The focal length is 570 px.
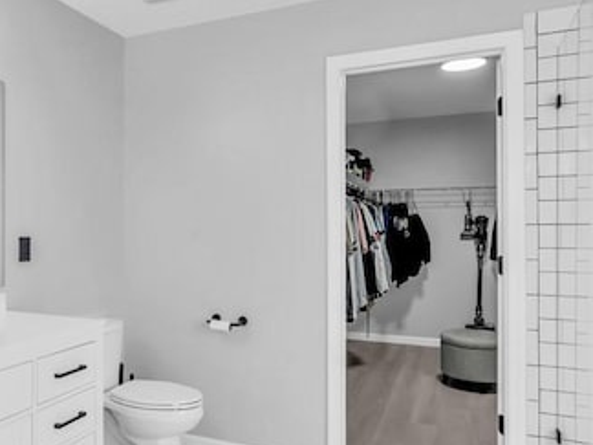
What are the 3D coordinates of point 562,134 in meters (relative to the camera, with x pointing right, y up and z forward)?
(1.04, 0.35, 2.55)

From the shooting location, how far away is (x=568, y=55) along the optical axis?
2485 mm

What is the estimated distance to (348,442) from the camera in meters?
3.33

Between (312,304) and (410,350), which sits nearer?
(312,304)

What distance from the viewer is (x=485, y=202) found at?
5830 mm

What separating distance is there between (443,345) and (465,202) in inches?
66.0

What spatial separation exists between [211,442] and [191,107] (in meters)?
1.82

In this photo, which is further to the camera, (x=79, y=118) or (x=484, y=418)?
(x=484, y=418)

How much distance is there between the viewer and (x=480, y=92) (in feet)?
16.4

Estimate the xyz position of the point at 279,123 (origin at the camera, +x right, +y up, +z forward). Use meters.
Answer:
(-0.10, 0.50, 2.95)

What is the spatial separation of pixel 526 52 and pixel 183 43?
1657 mm

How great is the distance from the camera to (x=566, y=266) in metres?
2.53

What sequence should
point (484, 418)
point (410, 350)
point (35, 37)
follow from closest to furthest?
point (35, 37), point (484, 418), point (410, 350)

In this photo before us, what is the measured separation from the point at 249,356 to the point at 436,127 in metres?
3.71

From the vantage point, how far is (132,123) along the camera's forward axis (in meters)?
3.20

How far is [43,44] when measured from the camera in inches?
99.7

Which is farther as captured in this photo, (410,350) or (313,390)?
(410,350)

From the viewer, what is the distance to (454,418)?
3848 millimetres

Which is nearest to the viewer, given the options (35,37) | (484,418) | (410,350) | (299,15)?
(35,37)

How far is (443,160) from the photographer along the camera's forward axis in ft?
19.3

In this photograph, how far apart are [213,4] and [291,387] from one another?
197 centimetres

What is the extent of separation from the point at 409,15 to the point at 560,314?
4.77 ft

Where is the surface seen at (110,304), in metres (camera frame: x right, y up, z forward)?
(-1.04, -0.46, 3.05)
